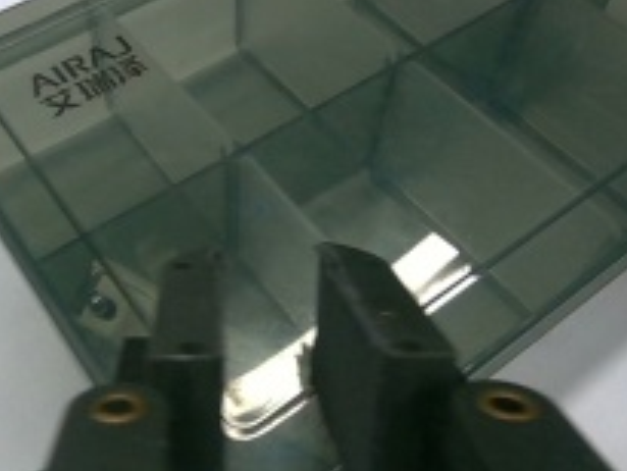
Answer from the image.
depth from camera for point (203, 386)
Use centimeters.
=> 6.9 centimeters.
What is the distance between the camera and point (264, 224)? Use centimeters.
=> 14.8 centimeters.
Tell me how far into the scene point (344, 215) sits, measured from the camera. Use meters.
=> 0.181 meters.
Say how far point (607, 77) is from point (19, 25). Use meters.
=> 0.147 meters.
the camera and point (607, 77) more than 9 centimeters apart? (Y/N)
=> Y.
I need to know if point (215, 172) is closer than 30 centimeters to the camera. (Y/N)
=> Y.
